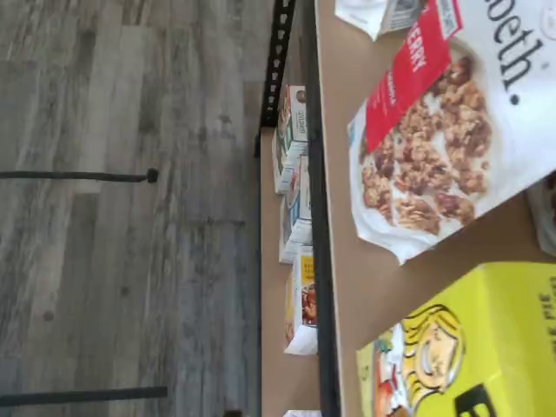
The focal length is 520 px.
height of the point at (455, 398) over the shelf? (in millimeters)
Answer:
119 millimeters
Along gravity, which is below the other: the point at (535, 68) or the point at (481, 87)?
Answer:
the point at (481, 87)
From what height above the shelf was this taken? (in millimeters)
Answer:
316 millimeters
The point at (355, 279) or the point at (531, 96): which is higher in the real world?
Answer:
the point at (531, 96)
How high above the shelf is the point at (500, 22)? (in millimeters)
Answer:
152 millimeters
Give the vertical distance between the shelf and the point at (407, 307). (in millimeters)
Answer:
0 millimeters
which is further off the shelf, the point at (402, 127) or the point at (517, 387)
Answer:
the point at (517, 387)
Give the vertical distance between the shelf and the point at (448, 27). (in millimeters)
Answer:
129 millimeters
